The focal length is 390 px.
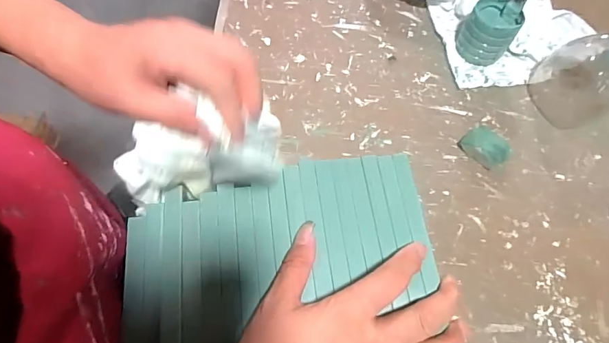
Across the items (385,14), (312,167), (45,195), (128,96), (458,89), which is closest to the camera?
(45,195)

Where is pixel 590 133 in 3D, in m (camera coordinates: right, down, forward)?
(0.371, -0.049, 0.503)

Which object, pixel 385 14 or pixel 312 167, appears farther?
pixel 385 14

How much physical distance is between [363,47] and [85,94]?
16.01 inches

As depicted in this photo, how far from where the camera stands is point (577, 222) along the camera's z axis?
45.0 cm

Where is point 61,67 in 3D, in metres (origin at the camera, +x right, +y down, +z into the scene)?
(-0.147, -0.063, 0.238)

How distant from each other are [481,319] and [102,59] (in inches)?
15.98

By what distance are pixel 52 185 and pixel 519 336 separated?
42.8cm

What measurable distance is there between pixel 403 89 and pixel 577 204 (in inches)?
9.97

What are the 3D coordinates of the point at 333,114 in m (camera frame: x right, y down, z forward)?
(0.037, -0.073, 0.504)

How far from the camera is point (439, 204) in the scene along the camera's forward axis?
453 millimetres

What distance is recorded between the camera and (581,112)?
51.2 centimetres

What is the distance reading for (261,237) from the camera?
27.2 cm

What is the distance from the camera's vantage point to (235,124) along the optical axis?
23.6cm

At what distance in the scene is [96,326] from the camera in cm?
20.6

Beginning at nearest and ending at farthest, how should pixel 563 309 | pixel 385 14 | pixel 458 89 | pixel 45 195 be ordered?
pixel 45 195
pixel 563 309
pixel 458 89
pixel 385 14

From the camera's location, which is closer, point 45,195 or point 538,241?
point 45,195

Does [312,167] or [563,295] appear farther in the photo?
[563,295]

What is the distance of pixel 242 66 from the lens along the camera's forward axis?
24.0cm

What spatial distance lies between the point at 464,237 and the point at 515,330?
104mm

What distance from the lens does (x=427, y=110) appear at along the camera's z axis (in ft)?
1.70

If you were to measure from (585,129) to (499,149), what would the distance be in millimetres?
141

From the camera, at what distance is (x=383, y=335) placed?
22.4 centimetres
